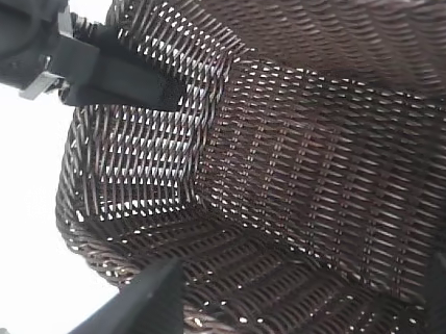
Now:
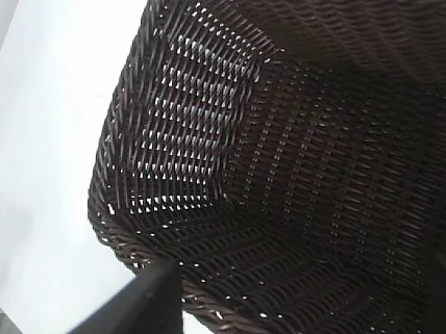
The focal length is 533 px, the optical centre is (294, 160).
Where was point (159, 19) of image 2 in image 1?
[125, 19]
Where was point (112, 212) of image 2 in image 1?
[80, 219]
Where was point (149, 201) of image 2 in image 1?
[119, 206]
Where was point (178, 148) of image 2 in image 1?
[148, 151]
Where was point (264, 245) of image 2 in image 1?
[239, 247]
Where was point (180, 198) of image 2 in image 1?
[152, 202]
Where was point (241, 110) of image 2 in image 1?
[211, 111]
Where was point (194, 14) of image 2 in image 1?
[161, 13]
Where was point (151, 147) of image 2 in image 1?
[120, 151]
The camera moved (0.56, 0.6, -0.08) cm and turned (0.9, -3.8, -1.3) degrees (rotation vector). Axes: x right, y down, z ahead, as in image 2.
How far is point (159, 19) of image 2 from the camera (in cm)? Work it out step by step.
In image 1: (125, 19)
Lens distortion: small
Corrected for the turn = (125, 19) rotated by (-0.9, 3.8, 1.3) degrees = (167, 27)
Disparity in x = 167 − 159 = 8 px, too small to triangulate
Depth ≈ 35.3 cm
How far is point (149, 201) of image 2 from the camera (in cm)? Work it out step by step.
In image 1: (119, 206)
Lens distortion: small
Corrected for the turn = (119, 206) rotated by (-0.9, 3.8, 1.3) degrees = (156, 210)
Disparity in y = 210 − 201 = 9 px, too small to triangulate
Depth ≈ 36.8 cm
